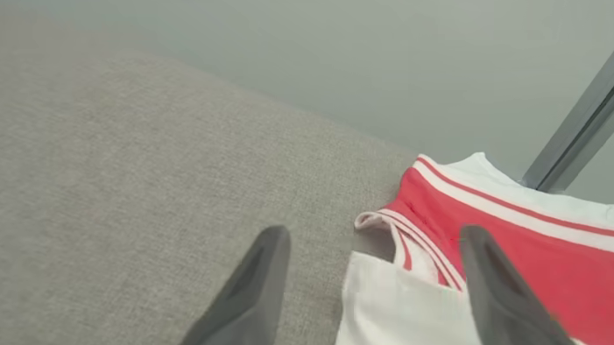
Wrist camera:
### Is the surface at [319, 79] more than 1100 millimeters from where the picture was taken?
no

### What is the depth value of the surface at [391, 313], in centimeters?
around 15.3 centimeters

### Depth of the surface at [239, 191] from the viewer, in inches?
around 8.5 inches

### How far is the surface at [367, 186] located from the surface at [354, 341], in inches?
around 4.5 inches

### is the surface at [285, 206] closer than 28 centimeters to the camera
yes

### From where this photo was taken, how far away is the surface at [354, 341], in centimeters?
around 15.3 centimeters

